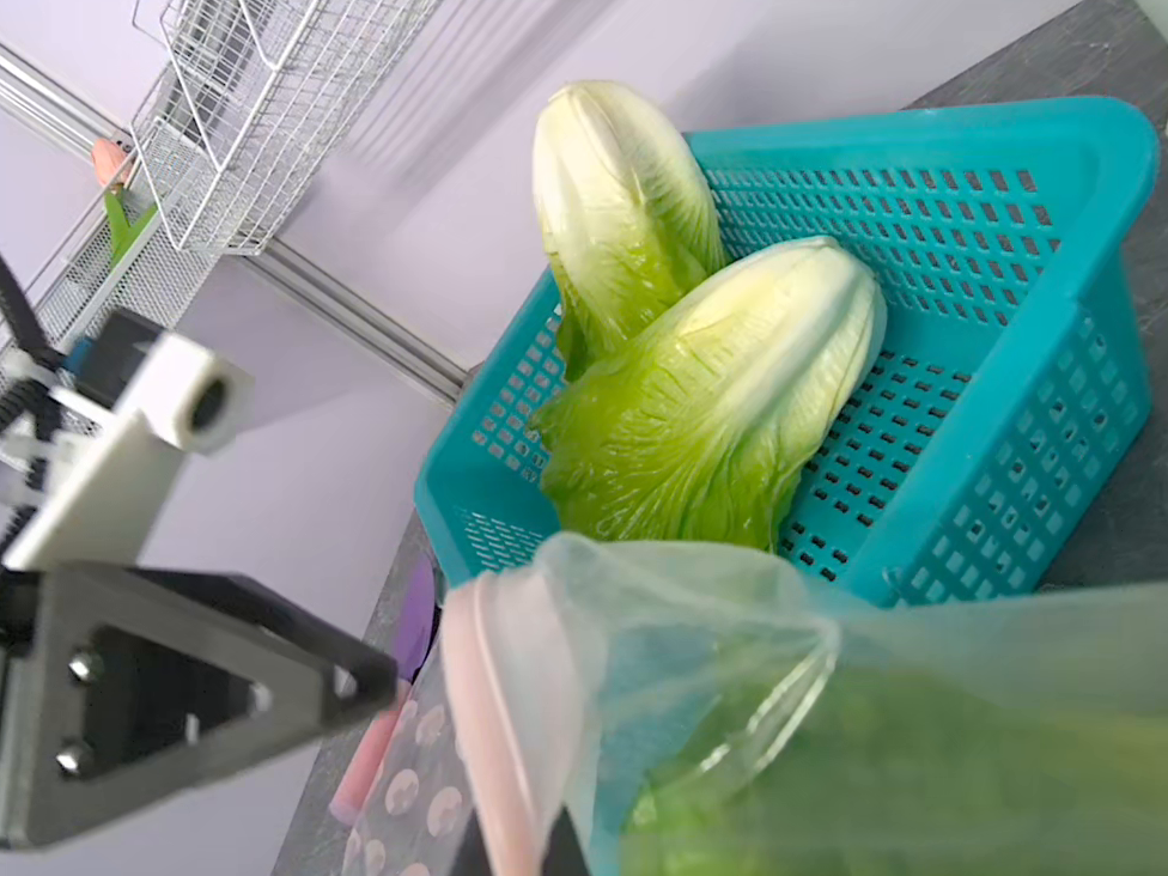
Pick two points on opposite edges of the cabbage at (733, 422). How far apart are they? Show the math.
Physical size: about 9.8 cm
Opposite edges: (657, 319), (790, 500)
Size in pixels = sqrt((790 - 657)^2 + (500 - 319)^2) = 225 px
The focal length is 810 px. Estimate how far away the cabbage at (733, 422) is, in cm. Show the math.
Distance from the camera = focal length * physical size / size in pixels = 810 * 9.8 / 225 = 35.3 cm
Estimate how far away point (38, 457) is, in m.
0.24
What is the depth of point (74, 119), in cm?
78.5
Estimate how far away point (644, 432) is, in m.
0.37
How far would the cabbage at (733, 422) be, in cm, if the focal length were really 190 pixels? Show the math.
Distance from the camera = focal length * physical size / size in pixels = 190 * 9.8 / 225 = 8.3 cm
